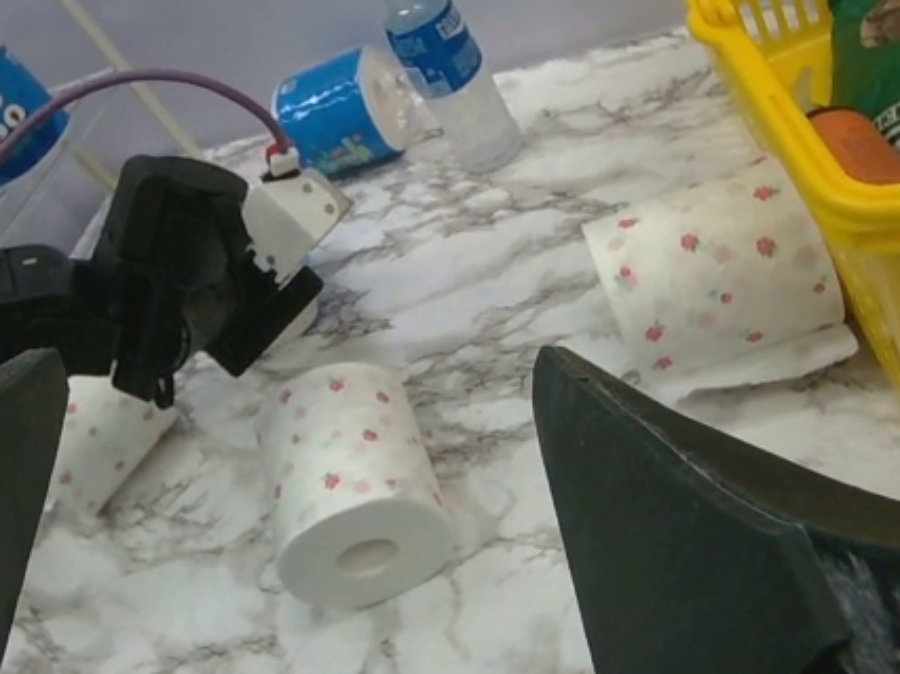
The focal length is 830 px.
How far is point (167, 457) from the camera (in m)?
0.733
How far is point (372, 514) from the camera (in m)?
0.474
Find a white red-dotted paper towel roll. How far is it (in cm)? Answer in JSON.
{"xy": [360, 522], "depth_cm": 47.5}
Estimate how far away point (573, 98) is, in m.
0.776
